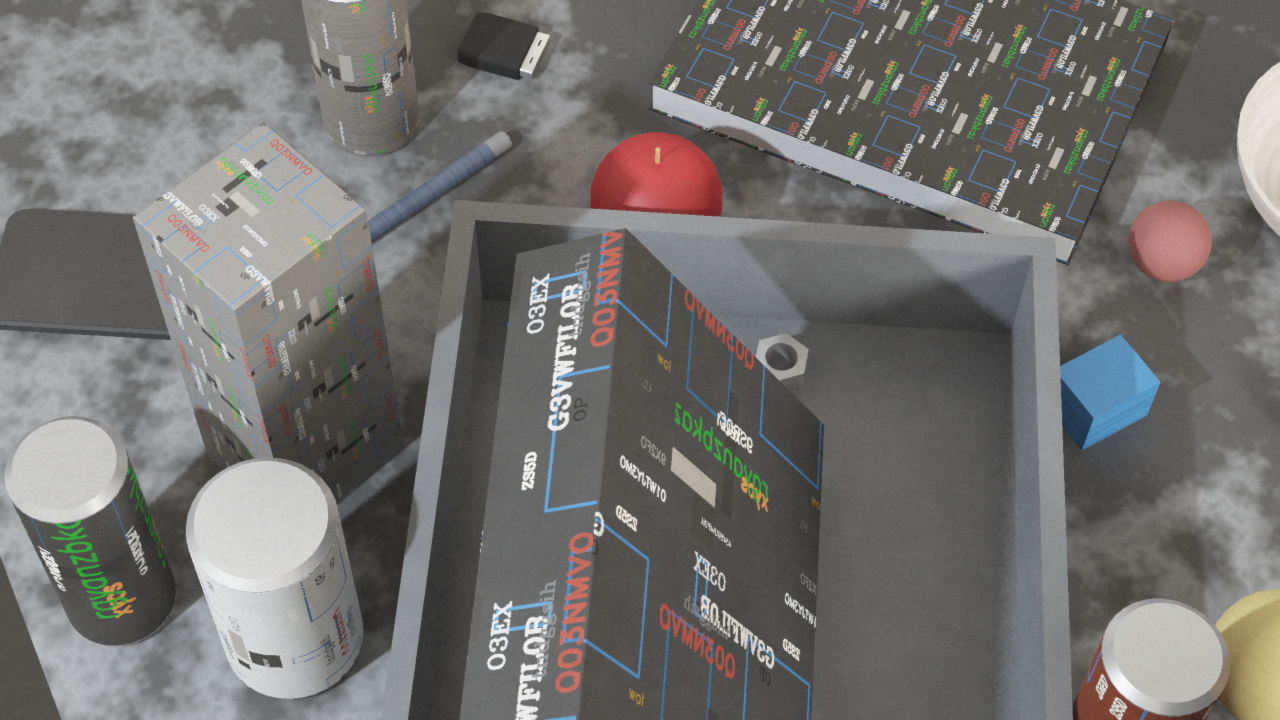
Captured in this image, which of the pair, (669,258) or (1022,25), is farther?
(1022,25)

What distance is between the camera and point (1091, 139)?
1.197 m

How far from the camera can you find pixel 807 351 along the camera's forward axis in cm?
113.2

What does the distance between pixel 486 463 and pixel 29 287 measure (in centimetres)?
26.3

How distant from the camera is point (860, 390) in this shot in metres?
1.135

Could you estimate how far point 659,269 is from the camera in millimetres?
949

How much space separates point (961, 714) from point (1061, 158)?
0.322 m

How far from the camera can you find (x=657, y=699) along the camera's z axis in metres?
0.881

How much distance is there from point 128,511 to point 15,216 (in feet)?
0.902

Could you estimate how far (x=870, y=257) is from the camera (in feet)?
3.625

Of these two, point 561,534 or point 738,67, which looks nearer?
point 561,534

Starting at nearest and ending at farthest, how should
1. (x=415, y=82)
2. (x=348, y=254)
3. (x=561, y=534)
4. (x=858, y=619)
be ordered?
(x=561, y=534) < (x=348, y=254) < (x=858, y=619) < (x=415, y=82)

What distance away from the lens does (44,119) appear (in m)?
1.227

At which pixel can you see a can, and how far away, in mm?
(276, 576), 944 mm

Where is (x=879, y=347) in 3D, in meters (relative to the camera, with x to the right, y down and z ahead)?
(0.124, -0.007, 1.149)

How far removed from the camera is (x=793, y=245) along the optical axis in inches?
43.34

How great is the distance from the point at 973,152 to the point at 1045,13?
0.110 metres

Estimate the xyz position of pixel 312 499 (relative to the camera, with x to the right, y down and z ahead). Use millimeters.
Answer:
(-143, 61, 964)

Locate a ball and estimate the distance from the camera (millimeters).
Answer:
(1169, 241), 1144 millimeters
